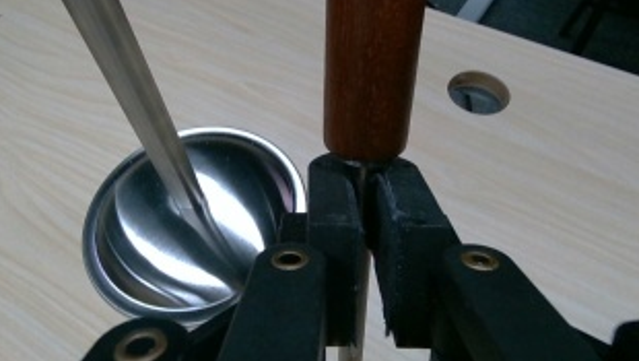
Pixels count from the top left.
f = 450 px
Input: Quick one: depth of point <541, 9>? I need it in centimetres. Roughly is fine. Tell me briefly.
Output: It's 154 cm away.
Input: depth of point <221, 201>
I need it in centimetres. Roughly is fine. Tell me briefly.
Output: Approximately 30 cm.
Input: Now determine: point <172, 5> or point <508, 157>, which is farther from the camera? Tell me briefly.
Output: My answer is point <172, 5>.
